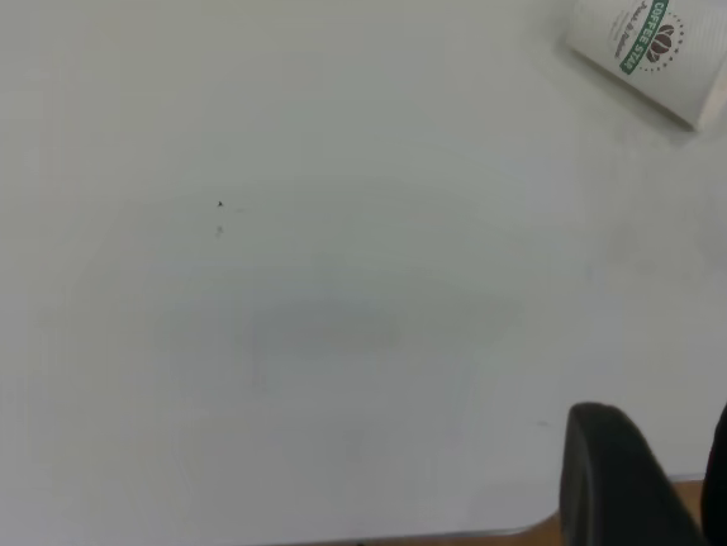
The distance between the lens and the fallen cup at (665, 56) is 54.7 centimetres.
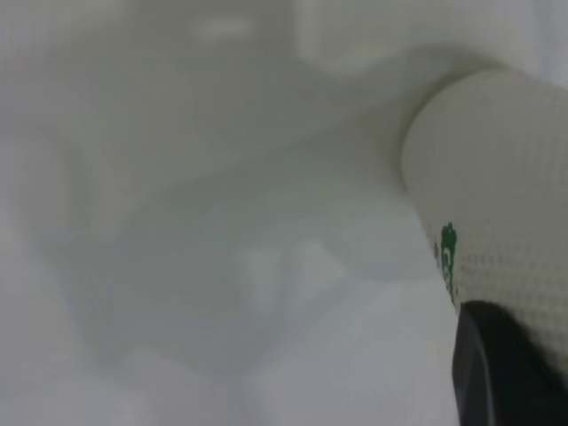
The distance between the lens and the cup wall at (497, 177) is 13.7 centimetres.
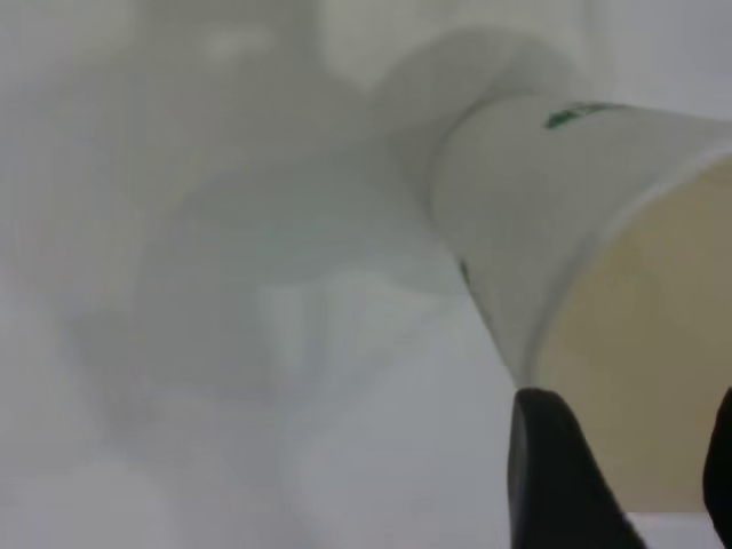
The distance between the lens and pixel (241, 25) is 22.9 centimetres.
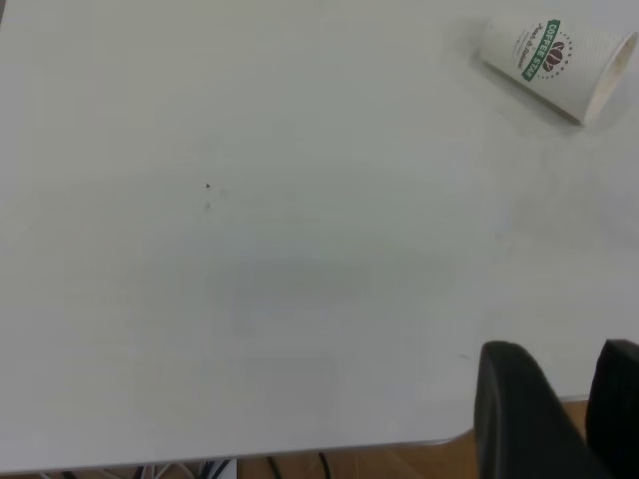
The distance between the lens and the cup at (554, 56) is 54.6 centimetres.
